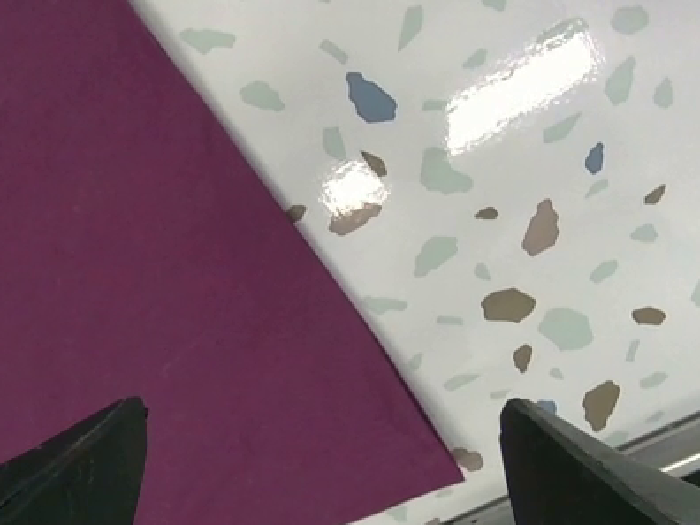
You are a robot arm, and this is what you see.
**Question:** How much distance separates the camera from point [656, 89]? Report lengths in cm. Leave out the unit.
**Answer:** 25.0

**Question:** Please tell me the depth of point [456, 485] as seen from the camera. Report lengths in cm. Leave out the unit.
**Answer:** 32.2

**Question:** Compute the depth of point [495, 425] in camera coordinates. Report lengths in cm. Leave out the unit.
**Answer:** 30.8

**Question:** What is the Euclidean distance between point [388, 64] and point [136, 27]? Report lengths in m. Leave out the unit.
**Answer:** 0.086

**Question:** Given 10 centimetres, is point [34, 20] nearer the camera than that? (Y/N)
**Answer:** N

